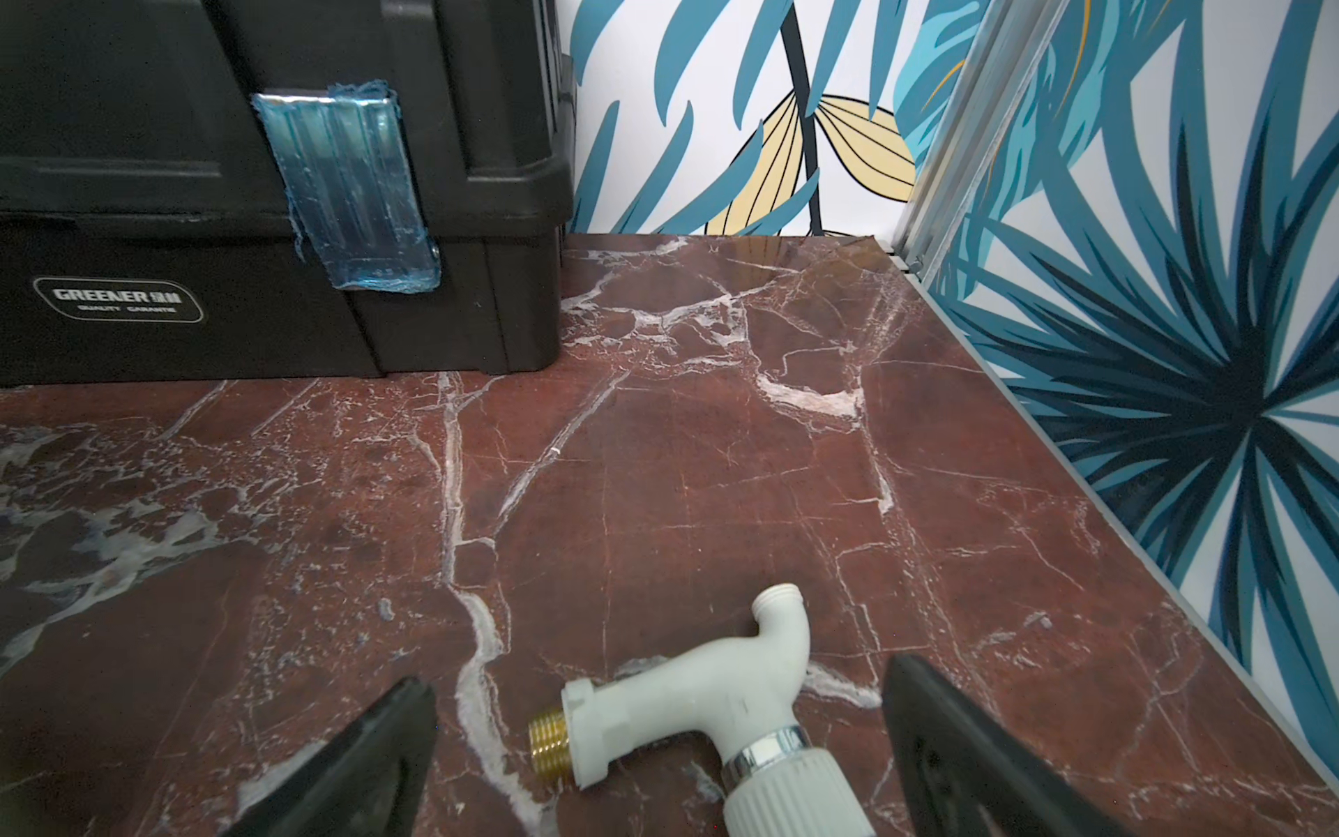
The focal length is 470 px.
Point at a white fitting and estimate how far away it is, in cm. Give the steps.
Location: (727, 690)
Edge pixels: (571, 758), (809, 645)
Span in the image = √((809 - 571)² + (758 - 645)²) = 263 px
Physical span ≈ 8.8 cm
Depth = focal length × physical span / span in the image = 470 × 8.8 / 263 = 15.7 cm
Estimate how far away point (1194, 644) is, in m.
0.200
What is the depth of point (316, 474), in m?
0.226
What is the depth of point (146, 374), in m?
0.249
